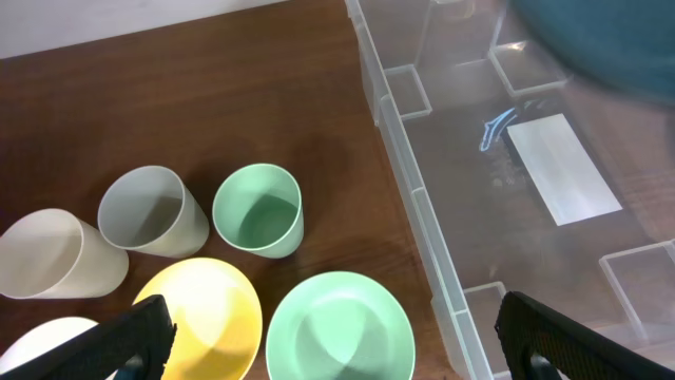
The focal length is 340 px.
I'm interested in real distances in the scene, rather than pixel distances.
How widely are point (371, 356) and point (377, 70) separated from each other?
0.25m

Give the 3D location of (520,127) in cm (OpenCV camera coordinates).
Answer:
(21.3, -7.5, 39.8)

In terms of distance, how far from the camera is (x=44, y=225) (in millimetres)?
307

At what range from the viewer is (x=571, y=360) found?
0.222 ft

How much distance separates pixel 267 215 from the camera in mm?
369

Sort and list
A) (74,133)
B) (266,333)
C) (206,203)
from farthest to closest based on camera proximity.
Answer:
(74,133) > (206,203) > (266,333)

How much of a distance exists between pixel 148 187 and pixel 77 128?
0.21m

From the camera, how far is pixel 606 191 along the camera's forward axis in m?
0.36

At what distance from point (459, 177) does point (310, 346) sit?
0.23 m

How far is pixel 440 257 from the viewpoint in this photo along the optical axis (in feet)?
0.71

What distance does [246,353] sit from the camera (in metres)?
0.31

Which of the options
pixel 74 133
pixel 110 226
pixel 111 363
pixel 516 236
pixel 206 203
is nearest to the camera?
pixel 111 363

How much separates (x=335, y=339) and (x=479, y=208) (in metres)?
0.20

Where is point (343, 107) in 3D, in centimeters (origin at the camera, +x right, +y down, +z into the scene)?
(0.6, -10.5, 42.9)

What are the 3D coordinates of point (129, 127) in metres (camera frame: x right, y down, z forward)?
(-0.268, -0.082, 0.434)

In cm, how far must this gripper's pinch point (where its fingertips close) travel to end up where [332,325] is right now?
24.7

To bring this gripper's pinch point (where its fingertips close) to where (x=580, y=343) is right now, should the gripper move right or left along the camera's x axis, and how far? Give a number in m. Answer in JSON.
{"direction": "right", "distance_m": 0.048}

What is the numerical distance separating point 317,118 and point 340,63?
0.09m

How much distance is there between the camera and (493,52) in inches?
17.32

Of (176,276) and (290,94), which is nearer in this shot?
(176,276)

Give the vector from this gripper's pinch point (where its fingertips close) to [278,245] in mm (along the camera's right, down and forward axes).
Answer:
(-49, 12, 190)

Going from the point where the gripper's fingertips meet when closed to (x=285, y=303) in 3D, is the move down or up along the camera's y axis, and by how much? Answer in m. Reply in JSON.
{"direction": "down", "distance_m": 0.063}

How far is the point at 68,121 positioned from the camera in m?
0.44

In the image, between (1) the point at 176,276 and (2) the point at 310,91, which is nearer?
(1) the point at 176,276

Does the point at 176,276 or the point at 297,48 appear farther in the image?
the point at 297,48

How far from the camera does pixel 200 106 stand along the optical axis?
1.449ft

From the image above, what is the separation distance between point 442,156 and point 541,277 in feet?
0.52
